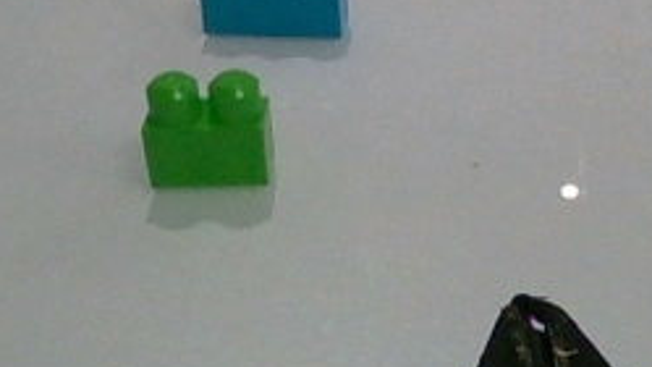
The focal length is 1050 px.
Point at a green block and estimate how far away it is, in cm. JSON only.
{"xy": [210, 140], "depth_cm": 53.8}
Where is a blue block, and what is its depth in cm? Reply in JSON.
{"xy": [268, 1], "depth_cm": 69.2}
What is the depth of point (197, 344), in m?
0.459
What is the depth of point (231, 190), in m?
0.557
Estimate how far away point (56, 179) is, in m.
0.571
